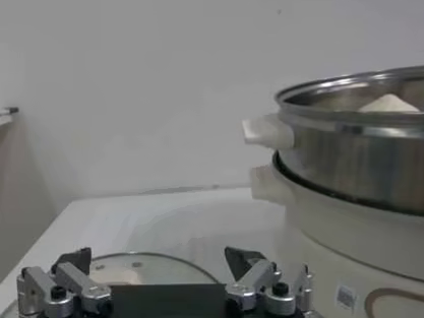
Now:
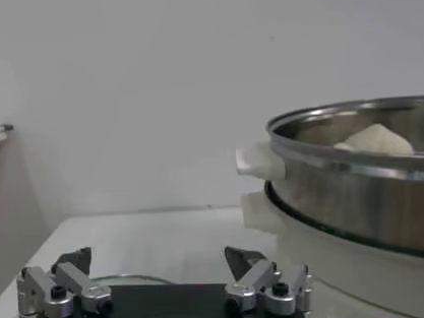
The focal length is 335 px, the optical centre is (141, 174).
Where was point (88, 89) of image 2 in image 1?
[93, 70]
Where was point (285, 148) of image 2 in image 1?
[294, 116]
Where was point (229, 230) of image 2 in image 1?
[236, 208]
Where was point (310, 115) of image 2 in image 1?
[321, 87]
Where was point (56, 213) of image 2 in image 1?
[63, 196]
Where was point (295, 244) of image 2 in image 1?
[304, 214]
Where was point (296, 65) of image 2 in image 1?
[304, 40]
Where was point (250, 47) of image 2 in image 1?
[257, 22]
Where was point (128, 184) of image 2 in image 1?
[134, 165]
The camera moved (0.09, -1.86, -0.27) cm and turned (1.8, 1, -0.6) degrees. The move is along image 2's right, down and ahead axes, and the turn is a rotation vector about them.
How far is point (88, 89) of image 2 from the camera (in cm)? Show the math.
Same point in image 1: (93, 70)
Lens distortion: small
With the camera's turn undone = (93, 70) rotated by (-1.8, -1, 0.6) degrees = (89, 81)
Parallax in y = 81 - 89 = -8 px, too small to triangulate
Estimated depth ~ 68.6 cm
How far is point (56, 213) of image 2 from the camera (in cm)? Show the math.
Same point in image 1: (63, 196)
Lens distortion: small
With the camera's turn undone = (63, 196) rotated by (-1.8, -1, 0.6) degrees = (56, 206)
Parallax in y = 206 - 213 = -7 px, too small to triangulate
Estimated depth ~ 77.7 cm
